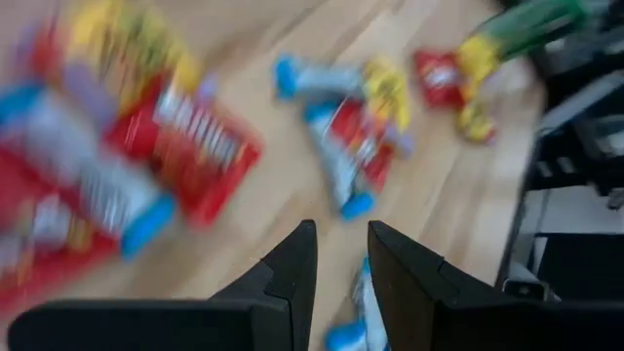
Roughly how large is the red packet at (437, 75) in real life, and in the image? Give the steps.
Real span ≈ 6.2 cm
Edge pixels: (435, 53), (441, 106)
Span in pixels = √((441 − 435)² + (106 − 53)²) = 53 px
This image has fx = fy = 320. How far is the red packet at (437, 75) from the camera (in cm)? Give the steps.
Depth = focal length × real span ÷ span in pixels = 320 × 6.2 ÷ 53 = 37.4 cm
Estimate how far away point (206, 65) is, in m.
0.210
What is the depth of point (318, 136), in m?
0.247
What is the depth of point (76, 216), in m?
0.150
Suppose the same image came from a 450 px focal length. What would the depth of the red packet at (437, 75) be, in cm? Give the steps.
Depth = focal length × real span ÷ span in pixels = 450 × 6.2 ÷ 53 = 52.6 cm
